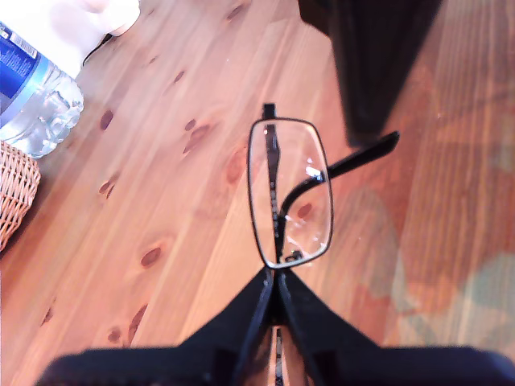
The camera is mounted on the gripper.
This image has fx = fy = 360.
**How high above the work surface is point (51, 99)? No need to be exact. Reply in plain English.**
Its height is 50 mm.

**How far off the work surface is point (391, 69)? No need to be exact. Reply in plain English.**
It's 122 mm up.

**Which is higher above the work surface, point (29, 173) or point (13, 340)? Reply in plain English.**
Point (29, 173) is higher.

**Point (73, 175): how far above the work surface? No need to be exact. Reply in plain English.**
It's 0 mm up.

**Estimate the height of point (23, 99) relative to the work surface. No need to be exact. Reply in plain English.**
It's 80 mm up.

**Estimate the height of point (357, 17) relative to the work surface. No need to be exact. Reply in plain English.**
It's 138 mm up.

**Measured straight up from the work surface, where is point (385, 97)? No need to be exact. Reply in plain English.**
Its height is 119 mm.

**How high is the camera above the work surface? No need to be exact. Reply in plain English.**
It's 203 mm up.

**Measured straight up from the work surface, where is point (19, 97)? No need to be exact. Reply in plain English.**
Its height is 85 mm.

